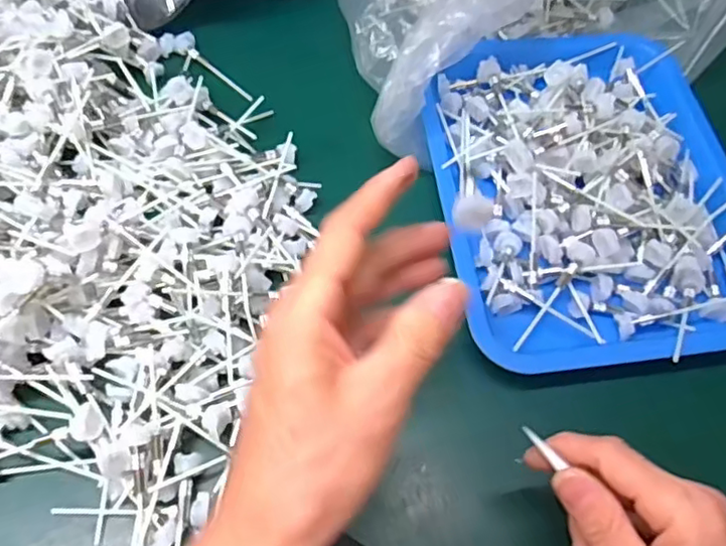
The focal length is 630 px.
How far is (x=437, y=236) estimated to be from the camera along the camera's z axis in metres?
0.286

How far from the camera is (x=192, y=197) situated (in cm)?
44.5

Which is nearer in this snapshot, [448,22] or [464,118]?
[448,22]

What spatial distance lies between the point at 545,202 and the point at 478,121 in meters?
0.093

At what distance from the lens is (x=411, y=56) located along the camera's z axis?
0.427m

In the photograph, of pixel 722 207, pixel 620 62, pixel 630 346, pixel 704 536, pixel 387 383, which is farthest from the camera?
pixel 620 62

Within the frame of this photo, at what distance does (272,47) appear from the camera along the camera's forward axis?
2.067 ft

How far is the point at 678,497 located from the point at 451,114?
314mm

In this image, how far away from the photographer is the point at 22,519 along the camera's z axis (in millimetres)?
366

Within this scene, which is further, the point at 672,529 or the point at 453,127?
the point at 453,127

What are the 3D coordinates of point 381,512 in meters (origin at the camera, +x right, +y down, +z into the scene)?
(0.011, 0.136, 0.369)

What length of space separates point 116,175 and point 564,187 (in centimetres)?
31.5

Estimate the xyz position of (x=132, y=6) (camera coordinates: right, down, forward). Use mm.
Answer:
(-207, -241, 558)

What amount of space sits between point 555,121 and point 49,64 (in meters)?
0.369

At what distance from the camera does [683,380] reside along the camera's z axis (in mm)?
433

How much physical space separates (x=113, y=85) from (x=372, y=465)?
0.420 metres

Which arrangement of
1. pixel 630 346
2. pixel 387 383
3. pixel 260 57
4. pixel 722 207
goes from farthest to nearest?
1. pixel 260 57
2. pixel 722 207
3. pixel 630 346
4. pixel 387 383

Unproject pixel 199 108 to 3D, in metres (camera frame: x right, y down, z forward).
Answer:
(-0.130, -0.133, 0.498)

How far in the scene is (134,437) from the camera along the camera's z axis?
34.9 centimetres

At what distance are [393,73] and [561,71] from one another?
0.125 m

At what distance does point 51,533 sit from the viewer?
0.362m

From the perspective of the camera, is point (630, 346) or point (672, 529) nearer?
point (672, 529)

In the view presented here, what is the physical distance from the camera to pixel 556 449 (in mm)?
304
